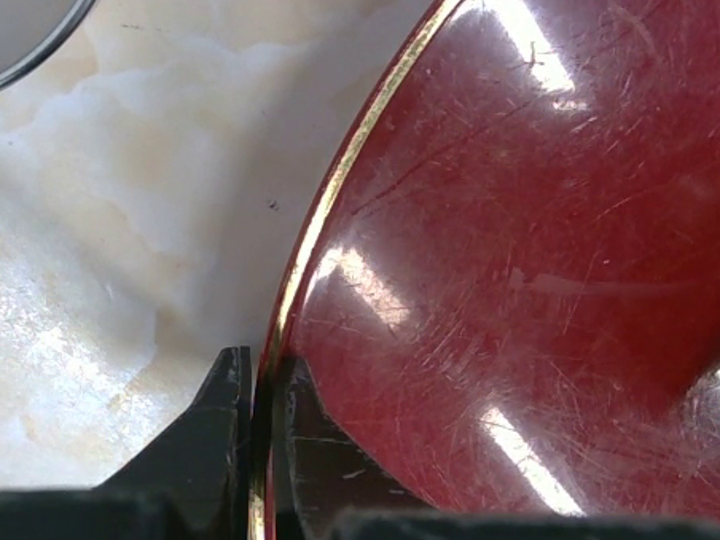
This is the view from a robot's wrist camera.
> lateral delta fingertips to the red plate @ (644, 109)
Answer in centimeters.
7.7 to the right
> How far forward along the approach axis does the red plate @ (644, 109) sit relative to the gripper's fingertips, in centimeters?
3.3
